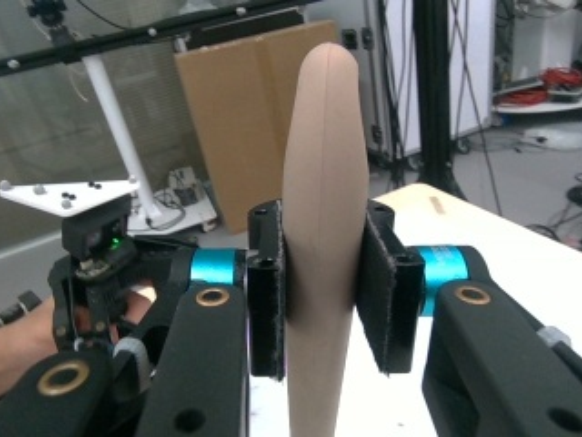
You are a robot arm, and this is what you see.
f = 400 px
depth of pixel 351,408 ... 35.9 centimeters
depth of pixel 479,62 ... 231.1 centimeters
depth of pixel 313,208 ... 8.3 centimeters
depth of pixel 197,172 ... 264.3 centimeters
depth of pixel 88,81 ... 226.7 centimeters
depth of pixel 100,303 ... 26.6 centimeters
